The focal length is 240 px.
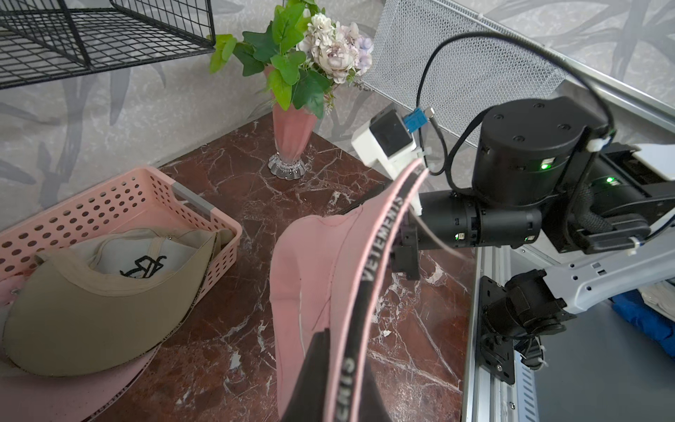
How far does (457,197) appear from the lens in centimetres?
22.8

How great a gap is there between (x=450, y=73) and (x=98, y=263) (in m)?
0.729

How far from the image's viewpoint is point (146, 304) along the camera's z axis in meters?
0.266

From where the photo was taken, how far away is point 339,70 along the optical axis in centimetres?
37.8

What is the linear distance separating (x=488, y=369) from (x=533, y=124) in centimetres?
43.8

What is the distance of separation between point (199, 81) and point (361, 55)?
1.201 feet

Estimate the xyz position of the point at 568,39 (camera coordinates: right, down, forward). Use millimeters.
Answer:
(448, -307, 456)

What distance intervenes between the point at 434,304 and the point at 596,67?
534 mm

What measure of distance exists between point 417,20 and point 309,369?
66.6 centimetres

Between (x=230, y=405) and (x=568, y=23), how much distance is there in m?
0.818

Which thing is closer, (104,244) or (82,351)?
(82,351)

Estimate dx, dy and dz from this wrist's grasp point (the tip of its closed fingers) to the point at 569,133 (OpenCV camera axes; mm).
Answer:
(149, -96, 56)

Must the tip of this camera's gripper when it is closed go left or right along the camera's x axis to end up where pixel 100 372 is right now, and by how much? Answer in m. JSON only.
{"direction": "left", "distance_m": 0.220}

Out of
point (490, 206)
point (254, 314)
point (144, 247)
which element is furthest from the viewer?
point (254, 314)

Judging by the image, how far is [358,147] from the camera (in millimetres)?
206

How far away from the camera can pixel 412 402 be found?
1.200 feet

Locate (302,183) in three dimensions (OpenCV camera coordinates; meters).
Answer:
(-0.086, -0.063, 0.594)

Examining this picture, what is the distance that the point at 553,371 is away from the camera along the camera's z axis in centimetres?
46.7

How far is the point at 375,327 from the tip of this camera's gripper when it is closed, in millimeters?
363

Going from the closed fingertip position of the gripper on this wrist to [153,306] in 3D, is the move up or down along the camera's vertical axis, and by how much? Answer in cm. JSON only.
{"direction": "down", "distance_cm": 5.0}

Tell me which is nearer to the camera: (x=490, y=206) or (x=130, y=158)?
(x=490, y=206)

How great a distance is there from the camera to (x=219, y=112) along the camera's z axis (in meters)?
0.621

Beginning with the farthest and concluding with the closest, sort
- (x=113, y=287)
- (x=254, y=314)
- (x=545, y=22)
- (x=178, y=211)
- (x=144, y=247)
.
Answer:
(x=545, y=22) > (x=178, y=211) > (x=254, y=314) > (x=144, y=247) > (x=113, y=287)

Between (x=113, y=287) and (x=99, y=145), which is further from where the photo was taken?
(x=99, y=145)

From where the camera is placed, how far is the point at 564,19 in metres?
0.446

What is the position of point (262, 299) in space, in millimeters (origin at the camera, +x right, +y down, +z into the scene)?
(-123, 140, 397)

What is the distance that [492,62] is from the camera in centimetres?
50.9
